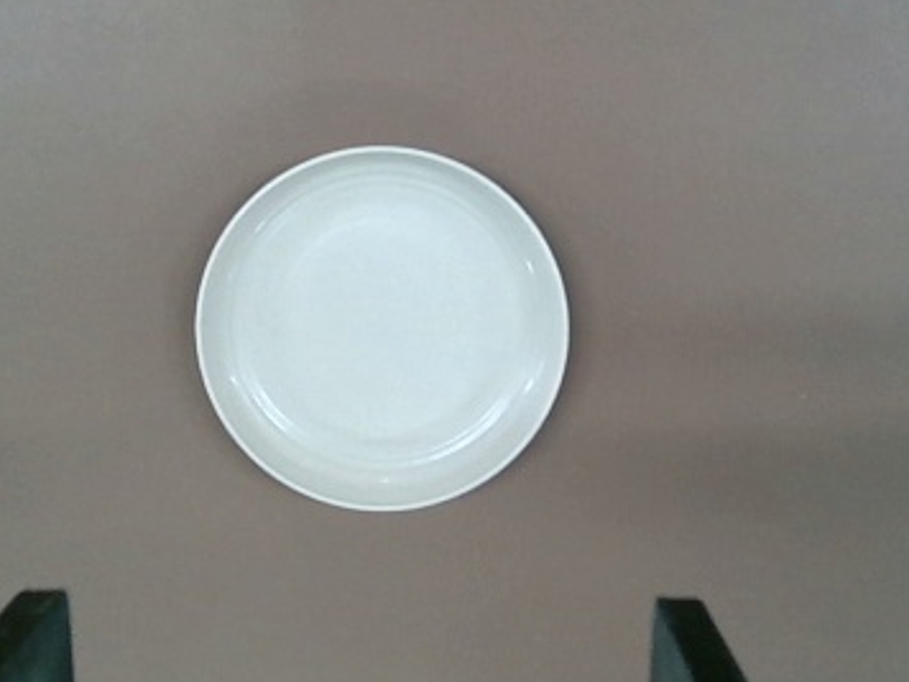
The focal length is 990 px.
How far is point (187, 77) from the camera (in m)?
0.53
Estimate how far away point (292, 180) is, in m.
0.52
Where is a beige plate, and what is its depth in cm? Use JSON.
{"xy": [381, 328], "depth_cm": 54.5}
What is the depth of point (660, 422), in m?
0.56
